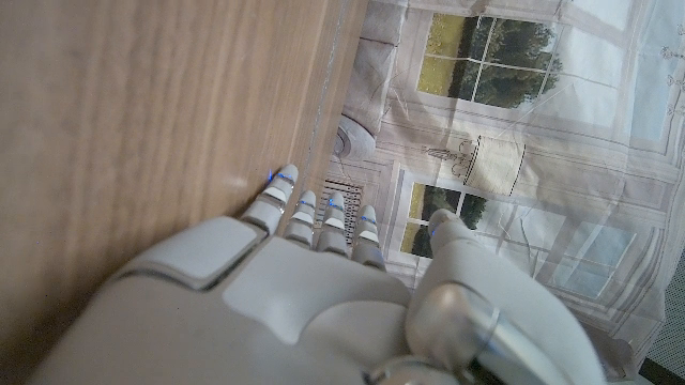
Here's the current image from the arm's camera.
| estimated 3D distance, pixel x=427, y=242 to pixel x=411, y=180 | 148 millimetres |
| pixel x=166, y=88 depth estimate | 68 millimetres |
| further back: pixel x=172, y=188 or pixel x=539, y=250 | pixel x=539, y=250 |
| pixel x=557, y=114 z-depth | 508 millimetres |
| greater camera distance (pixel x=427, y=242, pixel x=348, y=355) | pixel x=427, y=242 |
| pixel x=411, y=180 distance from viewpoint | 580 millimetres |
